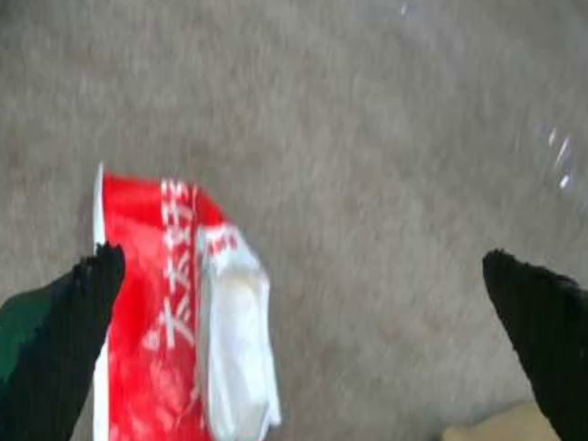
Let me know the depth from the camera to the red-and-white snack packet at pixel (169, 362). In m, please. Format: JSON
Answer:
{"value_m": 0.248}
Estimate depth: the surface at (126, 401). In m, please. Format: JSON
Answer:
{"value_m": 0.233}
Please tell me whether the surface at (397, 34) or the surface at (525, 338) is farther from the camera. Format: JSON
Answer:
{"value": "surface at (397, 34)"}
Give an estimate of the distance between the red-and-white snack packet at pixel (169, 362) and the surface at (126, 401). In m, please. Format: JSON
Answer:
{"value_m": 0.028}
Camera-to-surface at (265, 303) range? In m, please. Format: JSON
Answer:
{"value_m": 0.268}
